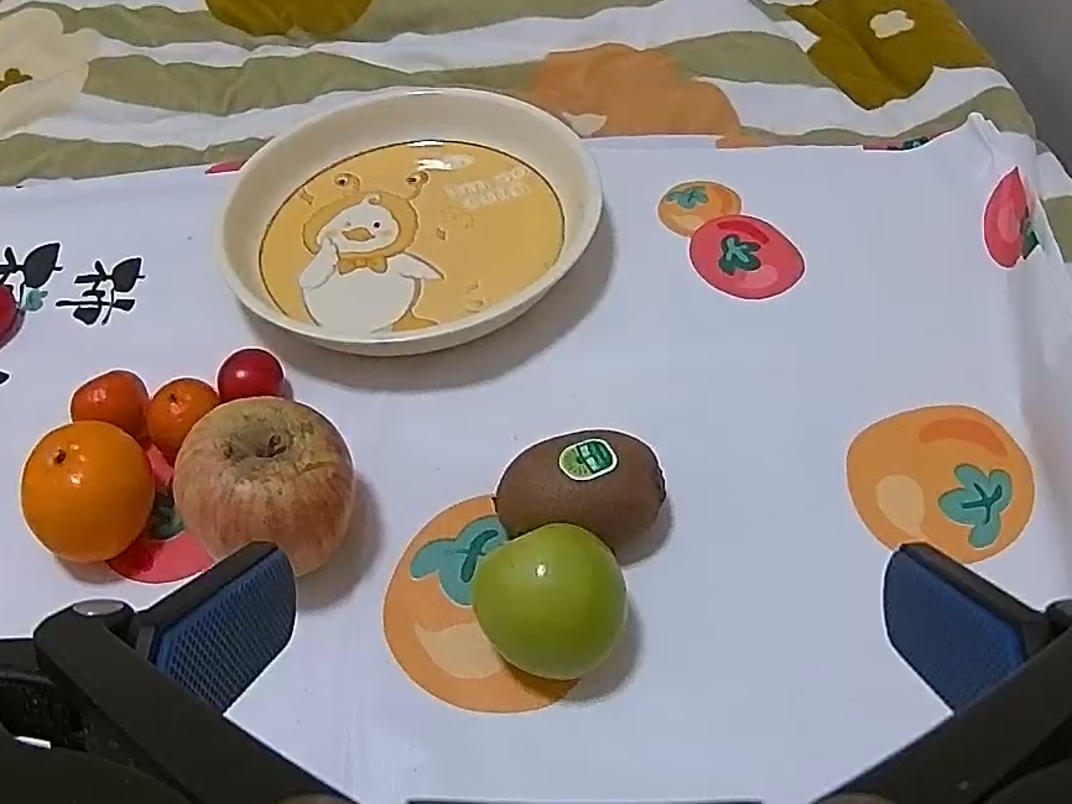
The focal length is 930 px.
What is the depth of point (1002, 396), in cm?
41.2
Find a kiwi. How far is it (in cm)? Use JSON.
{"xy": [599, 479], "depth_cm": 34.3}
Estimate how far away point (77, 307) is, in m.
0.457
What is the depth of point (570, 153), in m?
0.489
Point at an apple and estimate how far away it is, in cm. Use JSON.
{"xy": [261, 473], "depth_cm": 31.7}
